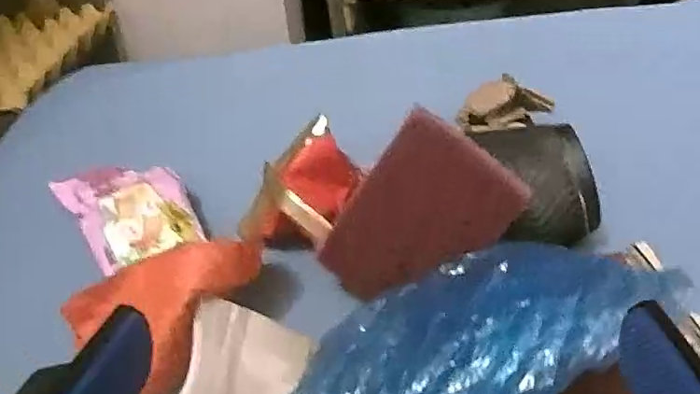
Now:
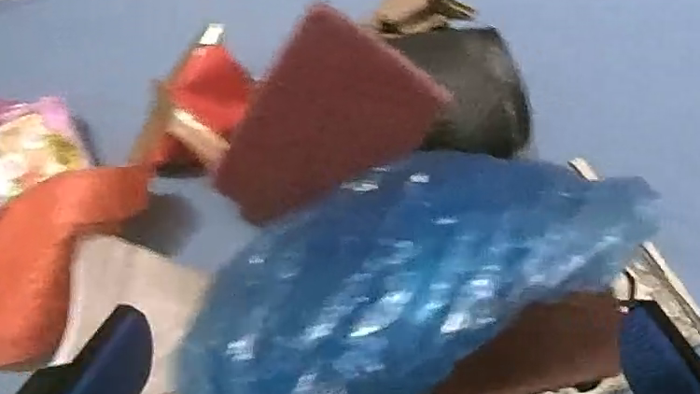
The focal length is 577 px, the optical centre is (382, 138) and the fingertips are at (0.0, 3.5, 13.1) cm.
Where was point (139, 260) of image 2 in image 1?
[251, 321]
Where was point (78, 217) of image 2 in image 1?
[199, 283]
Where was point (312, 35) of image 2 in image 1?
[411, 137]
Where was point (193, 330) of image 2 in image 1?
[302, 385]
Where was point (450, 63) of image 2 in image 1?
[530, 158]
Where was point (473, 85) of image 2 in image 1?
[550, 180]
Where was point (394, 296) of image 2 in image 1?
[479, 361]
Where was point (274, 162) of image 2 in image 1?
[377, 245]
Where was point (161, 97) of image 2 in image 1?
[271, 178]
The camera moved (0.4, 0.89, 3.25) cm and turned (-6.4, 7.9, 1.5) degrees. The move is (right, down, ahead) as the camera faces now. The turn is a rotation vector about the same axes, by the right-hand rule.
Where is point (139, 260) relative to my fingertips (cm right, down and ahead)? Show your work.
In image 1: (251, 321)
Lens distortion: too large to triangulate
Depth by eye ≈ 18.7 cm
Right of the camera ≈ -8.5 cm
Down from the camera ≈ 4.3 cm
From the fingertips = (right, down, depth) - fingertips = (-8.5, 4.3, 18.7) - (0.0, 3.5, 13.1) = (-8.5, 0.8, 5.6) cm
Would closing now pinch that exact spot? no
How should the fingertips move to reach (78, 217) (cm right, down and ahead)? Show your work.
In image 1: (199, 283)
Lens distortion: too large to triangulate
Depth by eye ≈ 17.7 cm
Right of the camera ≈ -10.4 cm
Down from the camera ≈ 2.7 cm
From the fingertips = (right, down, depth) - fingertips = (-10.4, 2.7, 17.7) - (0.0, 3.5, 13.1) = (-10.4, -0.8, 4.6) cm
Would closing now pinch that exact spot? no
